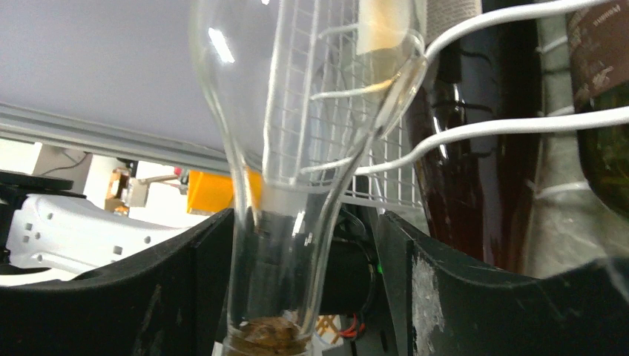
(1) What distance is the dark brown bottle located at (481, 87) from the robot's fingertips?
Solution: about 11.1 cm
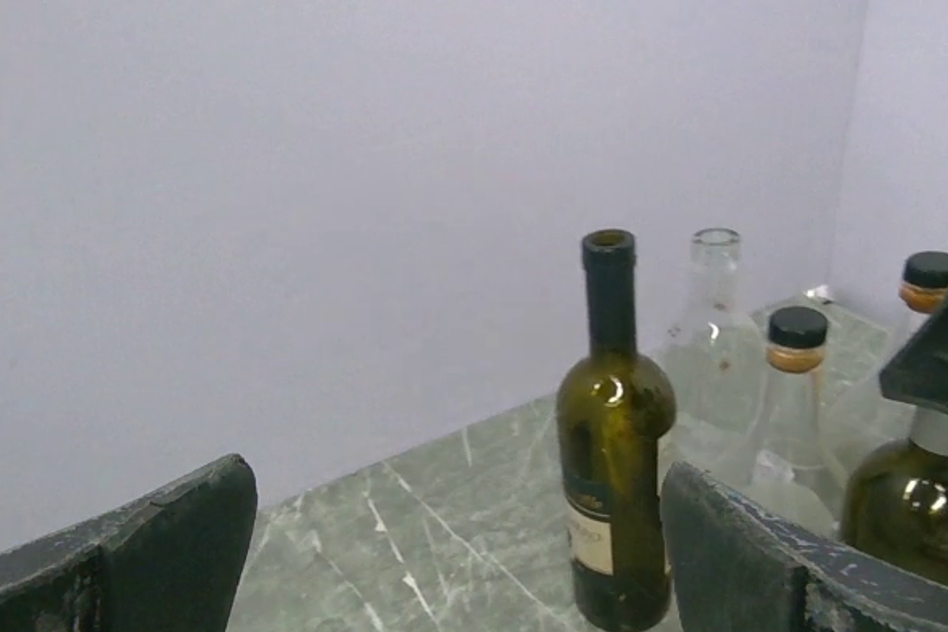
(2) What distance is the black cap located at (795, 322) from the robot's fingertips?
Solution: about 26.4 cm
